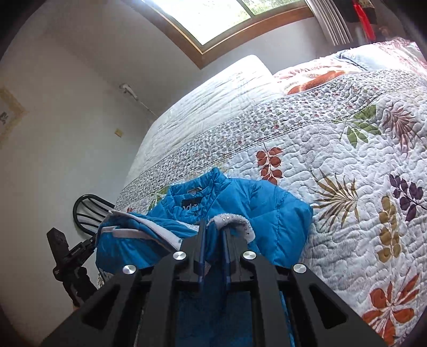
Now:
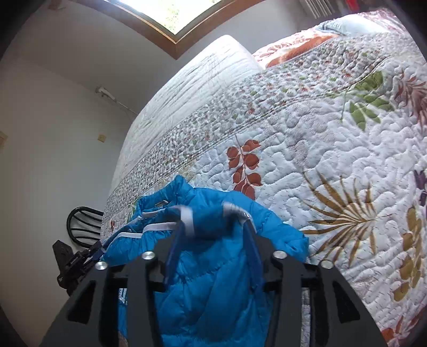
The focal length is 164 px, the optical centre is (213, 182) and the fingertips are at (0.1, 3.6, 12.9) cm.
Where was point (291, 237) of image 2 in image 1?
[302, 207]
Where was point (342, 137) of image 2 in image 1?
[338, 150]
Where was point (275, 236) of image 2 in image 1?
[292, 205]
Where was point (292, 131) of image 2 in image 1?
[305, 144]
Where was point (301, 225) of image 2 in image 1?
[309, 203]
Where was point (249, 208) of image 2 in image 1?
[274, 190]
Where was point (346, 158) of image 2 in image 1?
[339, 163]
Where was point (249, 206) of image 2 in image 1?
[274, 189]
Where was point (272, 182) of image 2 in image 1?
[289, 176]
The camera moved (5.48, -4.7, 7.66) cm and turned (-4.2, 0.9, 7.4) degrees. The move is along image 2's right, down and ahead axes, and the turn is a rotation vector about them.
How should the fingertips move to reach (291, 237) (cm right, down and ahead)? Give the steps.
Match in image 1: (302, 207)
Lens distortion: too large to triangulate
Estimated depth ≈ 12.4 cm
Right of the camera ≈ 6.7 cm
Down from the camera ≈ 4.8 cm
From the fingertips = (right, down, depth) − fingertips = (6.7, 4.8, 12.4) − (0.1, 3.6, 12.9) = (6.6, 1.2, -0.5) cm
Would the fingertips close on that exact spot? no
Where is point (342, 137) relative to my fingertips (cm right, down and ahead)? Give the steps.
Match in image 1: (338, 150)
Lens distortion: too large to triangulate
Estimated depth ≈ 14.5 cm
Right of the camera ≈ 15.2 cm
Down from the camera ≈ -5.3 cm
From the fingertips = (right, down, depth) − fingertips = (15.2, -5.3, 14.5) − (0.1, 3.6, 12.9) = (15.1, -8.9, 1.6) cm
Would the fingertips close on that exact spot? no
